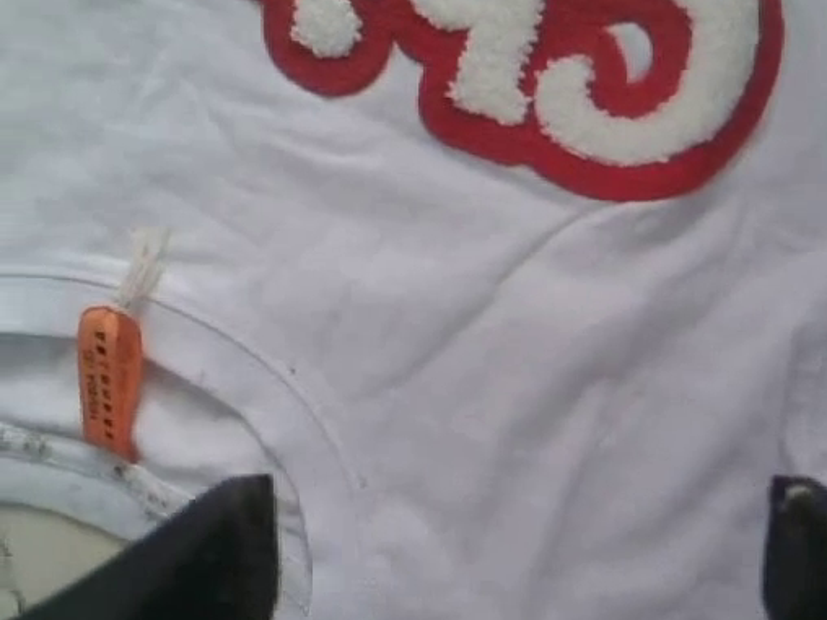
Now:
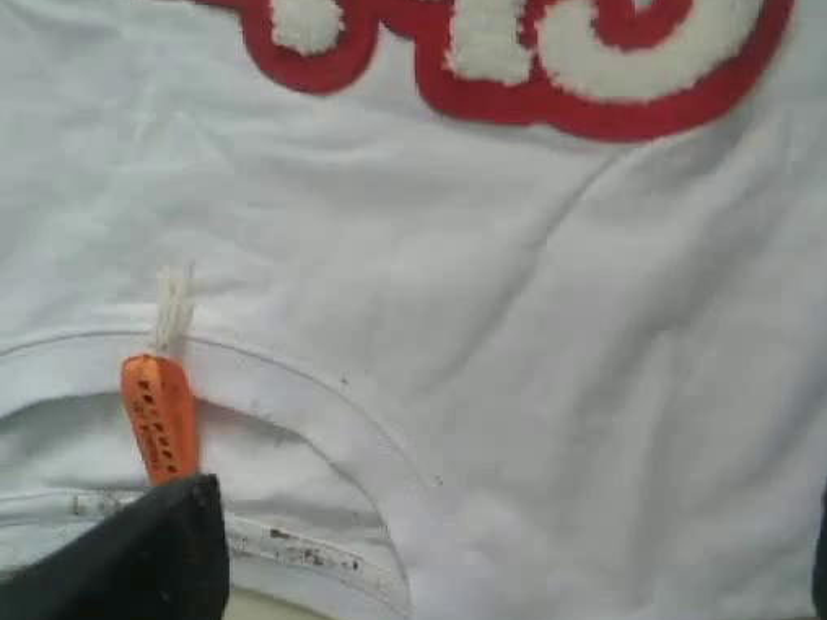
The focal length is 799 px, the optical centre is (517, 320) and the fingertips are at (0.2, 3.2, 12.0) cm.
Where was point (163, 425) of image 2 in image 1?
[109, 378]
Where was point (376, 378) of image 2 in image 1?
[325, 373]
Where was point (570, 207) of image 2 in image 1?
[537, 249]
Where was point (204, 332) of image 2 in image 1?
[168, 298]
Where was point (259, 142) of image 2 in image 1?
[260, 128]
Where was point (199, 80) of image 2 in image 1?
[212, 58]
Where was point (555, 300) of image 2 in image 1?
[506, 332]
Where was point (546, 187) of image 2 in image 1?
[518, 226]
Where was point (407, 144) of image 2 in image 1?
[399, 159]
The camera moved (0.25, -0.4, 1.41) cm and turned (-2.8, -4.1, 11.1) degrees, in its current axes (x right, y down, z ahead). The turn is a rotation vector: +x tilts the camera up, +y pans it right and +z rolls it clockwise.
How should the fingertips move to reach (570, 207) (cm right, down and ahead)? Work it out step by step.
Same point in image 1: (537, 249)
Lens distortion: small
Corrected for the turn = (537, 249) rotated by (2.8, 4.1, -11.1) degrees = (576, 201)
Disparity in x = 576 - 570 = 6 px, too small to triangulate
Depth ≈ 22.5 cm
Right of the camera = (x - centre x) * depth / focal length = (570 - 517) * 22.5 / 799 = 1.5 cm
Down from the camera = (y - centre y) * depth / focal length = (207 - 320) * 22.5 / 799 = -3.2 cm
From the fingertips = (right, down, depth) - fingertips = (1.5, -3.2, 22.5) - (0.2, 3.2, 12.0) = (1.3, -6.4, 10.5) cm
If I closed now, would that point be between the fingertips? no
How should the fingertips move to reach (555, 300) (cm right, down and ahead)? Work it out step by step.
Same point in image 1: (506, 332)
Lens distortion: small, but the point shifts too little to triangulate reliably
Depth ≈ 22.9 cm
Right of the camera = (x - centre x) * depth / focal length = (555 - 517) * 22.9 / 799 = 1.1 cm
Down from the camera = (y - centre y) * depth / focal length = (300 - 320) * 22.9 / 799 = -0.6 cm
From the fingertips = (right, down, depth) - fingertips = (1.1, -0.6, 22.9) - (0.2, 3.2, 12.0) = (0.9, -3.8, 10.9) cm
If I closed now, would that point be between the fingertips? no
